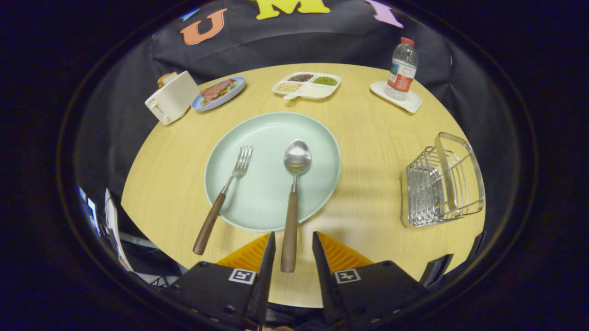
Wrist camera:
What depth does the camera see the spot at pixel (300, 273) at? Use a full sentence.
In this image, the depth of the spot at pixel (300, 273) is roughly 13.8cm.

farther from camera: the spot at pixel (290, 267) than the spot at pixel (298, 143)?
nope

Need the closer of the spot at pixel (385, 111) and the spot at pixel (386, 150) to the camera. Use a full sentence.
From the camera's viewpoint, the closer of the spot at pixel (385, 111) and the spot at pixel (386, 150) is the spot at pixel (386, 150).

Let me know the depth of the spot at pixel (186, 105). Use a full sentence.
The distance from the camera to the spot at pixel (186, 105) is 36.4cm.

